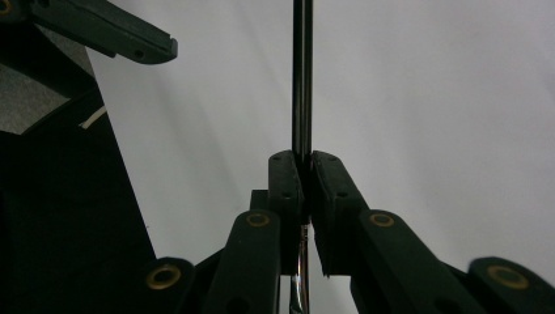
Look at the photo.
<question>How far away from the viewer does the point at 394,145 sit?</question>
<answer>20.1 cm</answer>
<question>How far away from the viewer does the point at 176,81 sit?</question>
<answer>22.9 cm</answer>
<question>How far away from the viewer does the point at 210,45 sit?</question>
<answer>22.9 cm</answer>
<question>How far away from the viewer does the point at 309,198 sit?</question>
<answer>9.4 cm</answer>
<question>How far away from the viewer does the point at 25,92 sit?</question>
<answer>94.3 cm</answer>
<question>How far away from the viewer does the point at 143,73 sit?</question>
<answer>23.3 cm</answer>
